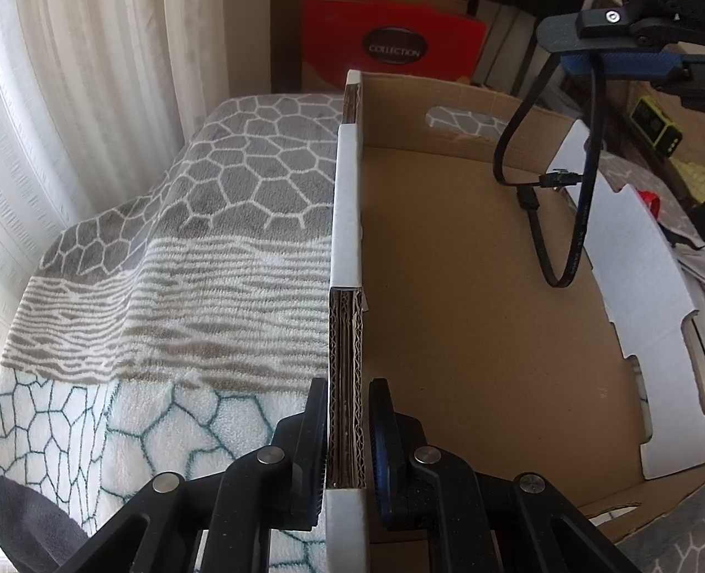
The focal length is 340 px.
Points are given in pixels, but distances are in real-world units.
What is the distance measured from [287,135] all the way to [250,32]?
0.854 feet

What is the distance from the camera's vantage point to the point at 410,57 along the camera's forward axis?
0.515 metres

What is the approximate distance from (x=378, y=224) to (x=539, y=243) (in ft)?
0.343

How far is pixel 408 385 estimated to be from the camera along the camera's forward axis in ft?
0.465

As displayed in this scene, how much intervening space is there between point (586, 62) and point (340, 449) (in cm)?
18.5

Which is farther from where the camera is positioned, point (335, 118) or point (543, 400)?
point (335, 118)

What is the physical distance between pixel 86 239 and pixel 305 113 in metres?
0.227

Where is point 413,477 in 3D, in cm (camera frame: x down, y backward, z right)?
(4.5, -7.2, 1.5)

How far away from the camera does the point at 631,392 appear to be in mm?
143

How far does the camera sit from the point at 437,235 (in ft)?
0.631

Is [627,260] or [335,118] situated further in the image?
[335,118]

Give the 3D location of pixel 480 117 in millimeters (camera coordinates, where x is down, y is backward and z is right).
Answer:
(-126, -219, 95)

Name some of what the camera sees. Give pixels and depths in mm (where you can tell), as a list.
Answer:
- black cable [568, 235]
- patterned blanket [186, 257]: 175 mm
- cardboard box [463, 334]: 158 mm

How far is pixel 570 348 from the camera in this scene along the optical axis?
15.7 cm

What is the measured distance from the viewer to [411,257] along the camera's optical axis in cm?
18.1

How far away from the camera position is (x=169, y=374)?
0.138 m

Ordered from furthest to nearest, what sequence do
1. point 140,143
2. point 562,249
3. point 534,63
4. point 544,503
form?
point 534,63 > point 140,143 > point 562,249 > point 544,503

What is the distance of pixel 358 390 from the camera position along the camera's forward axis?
0.087 m
